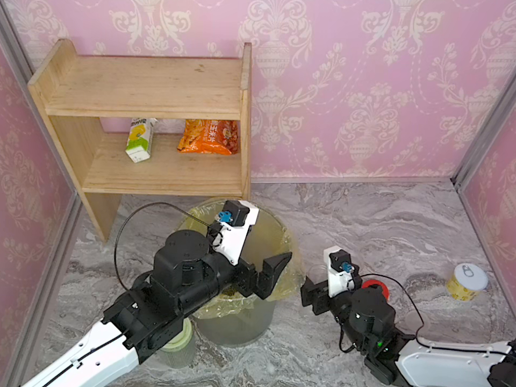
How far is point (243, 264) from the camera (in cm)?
58.8
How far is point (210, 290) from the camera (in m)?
0.58
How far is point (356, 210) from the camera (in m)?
1.16
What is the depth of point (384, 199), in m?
1.19
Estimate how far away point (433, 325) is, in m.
0.93
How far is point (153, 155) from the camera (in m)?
0.99
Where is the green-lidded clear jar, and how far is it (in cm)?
(180, 352), 76.3 cm
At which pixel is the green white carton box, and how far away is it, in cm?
(138, 147), 94.1 cm
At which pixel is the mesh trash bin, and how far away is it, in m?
(234, 316), 0.676 m
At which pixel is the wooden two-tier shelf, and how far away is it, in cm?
(95, 162), 97.9 cm
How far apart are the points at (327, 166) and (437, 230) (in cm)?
36.2
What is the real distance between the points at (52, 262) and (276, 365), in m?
0.68
